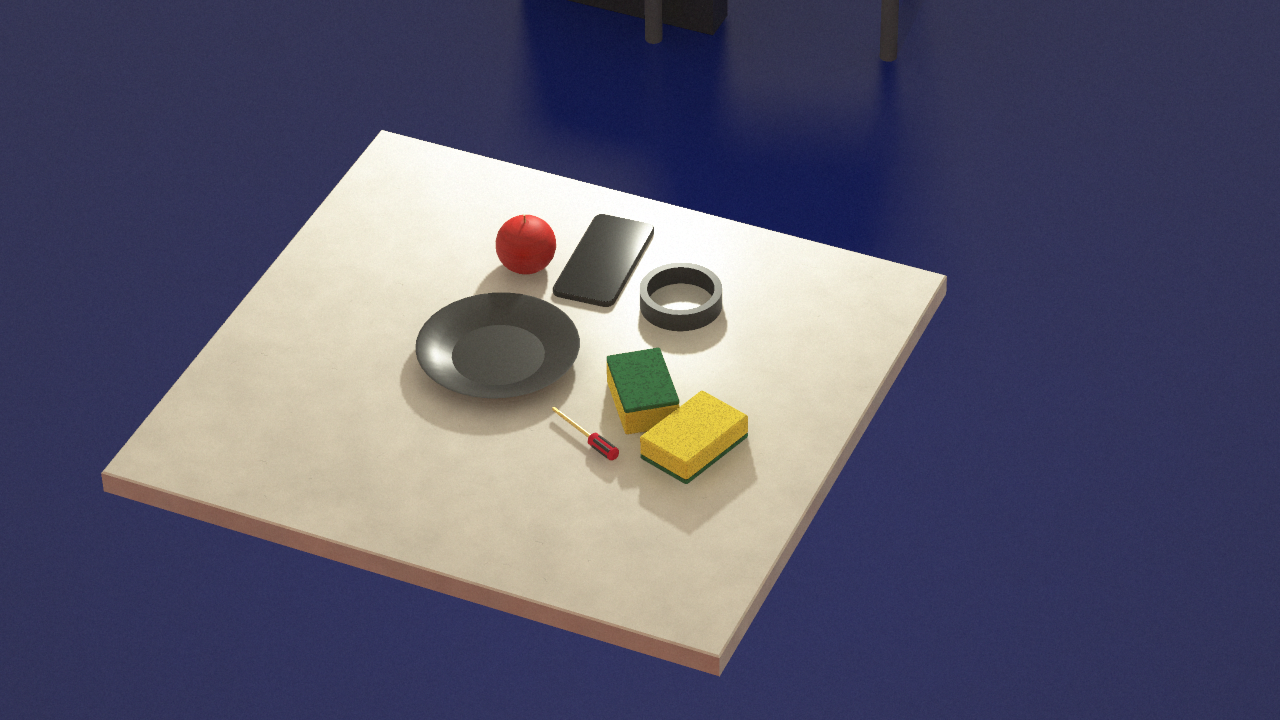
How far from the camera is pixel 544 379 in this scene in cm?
403.5

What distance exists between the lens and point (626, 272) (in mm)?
4185

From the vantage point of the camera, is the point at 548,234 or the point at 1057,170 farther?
the point at 1057,170

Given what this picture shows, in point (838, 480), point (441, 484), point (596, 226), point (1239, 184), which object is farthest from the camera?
point (1239, 184)

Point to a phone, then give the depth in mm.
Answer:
(603, 260), 4202 mm

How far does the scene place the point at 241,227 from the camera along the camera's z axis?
559.6 centimetres

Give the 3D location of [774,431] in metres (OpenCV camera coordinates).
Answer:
(0.145, 0.077, 3.986)

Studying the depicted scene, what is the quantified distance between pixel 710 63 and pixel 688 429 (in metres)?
2.04

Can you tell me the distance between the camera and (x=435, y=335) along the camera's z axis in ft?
13.44

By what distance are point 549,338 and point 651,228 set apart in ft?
0.74

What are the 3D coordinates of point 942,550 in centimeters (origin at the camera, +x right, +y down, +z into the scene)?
(41.3, 26.0, 502.8)

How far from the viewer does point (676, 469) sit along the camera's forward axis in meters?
3.92

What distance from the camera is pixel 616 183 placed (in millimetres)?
5665

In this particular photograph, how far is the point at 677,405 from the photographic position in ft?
13.04

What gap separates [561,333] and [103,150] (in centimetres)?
184.0

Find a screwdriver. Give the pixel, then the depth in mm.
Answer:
(594, 439), 3957 mm

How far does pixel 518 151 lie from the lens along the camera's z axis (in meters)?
5.73

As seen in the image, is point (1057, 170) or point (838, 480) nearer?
point (838, 480)

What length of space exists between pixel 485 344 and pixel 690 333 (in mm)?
229
